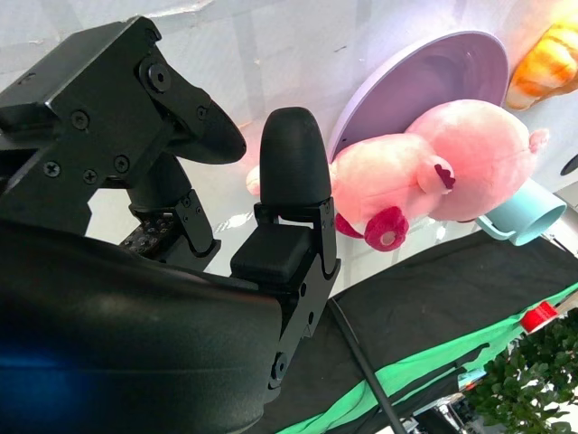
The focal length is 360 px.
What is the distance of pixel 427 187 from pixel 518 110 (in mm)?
243

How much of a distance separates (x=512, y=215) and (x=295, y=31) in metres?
0.35

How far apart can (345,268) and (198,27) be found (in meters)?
0.39

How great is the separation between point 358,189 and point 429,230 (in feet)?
1.11

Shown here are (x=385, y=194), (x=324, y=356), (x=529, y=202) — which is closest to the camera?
(x=385, y=194)

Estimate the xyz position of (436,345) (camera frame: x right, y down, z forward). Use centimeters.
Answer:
(32.9, 28.6, 80.3)

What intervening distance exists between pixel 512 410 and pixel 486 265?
11.274ft

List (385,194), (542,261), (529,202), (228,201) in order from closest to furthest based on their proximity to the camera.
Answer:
(385,194)
(228,201)
(529,202)
(542,261)

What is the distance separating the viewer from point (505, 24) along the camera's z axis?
0.32 meters

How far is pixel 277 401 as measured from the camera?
0.71 m

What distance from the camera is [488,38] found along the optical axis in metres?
0.27

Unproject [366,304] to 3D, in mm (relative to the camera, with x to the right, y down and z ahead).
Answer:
(174, 196, 829)

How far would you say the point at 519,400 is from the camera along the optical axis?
10.963 feet

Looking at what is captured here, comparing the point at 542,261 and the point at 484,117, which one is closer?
the point at 484,117

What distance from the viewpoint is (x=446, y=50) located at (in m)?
0.28

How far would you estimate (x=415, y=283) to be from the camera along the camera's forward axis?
88.2cm

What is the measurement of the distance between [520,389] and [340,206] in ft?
13.18

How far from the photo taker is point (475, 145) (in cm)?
26.4

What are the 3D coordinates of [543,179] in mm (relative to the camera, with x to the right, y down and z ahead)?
(420, -67, 587)

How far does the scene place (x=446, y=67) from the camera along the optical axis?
0.30m

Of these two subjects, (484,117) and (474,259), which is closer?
(484,117)

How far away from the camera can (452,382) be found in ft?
4.09

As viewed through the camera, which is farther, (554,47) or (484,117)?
(554,47)
